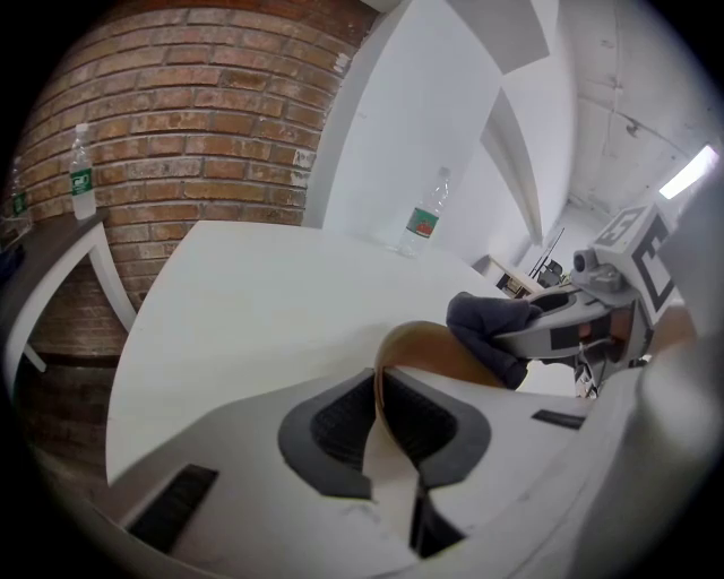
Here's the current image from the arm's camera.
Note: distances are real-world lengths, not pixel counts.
Straight-line distance, the point at <293, 325> to the point at <433, 253>: forty-nine centimetres.
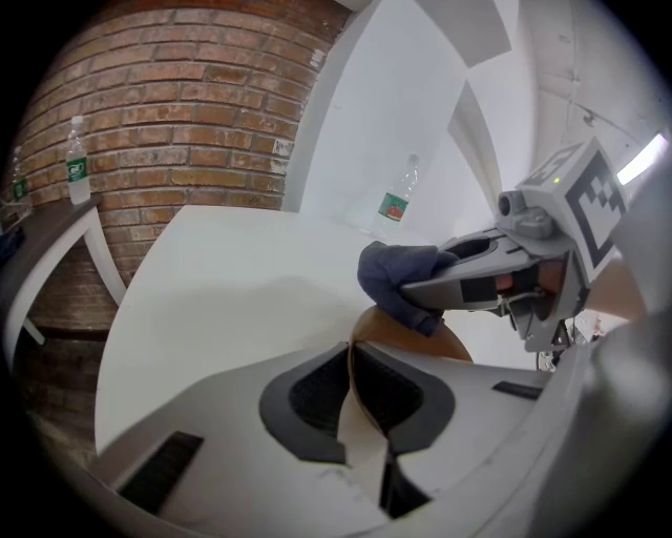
Straight-line distance, the point at <402, 234> to the point at <211, 332>: fifty-five centimetres.
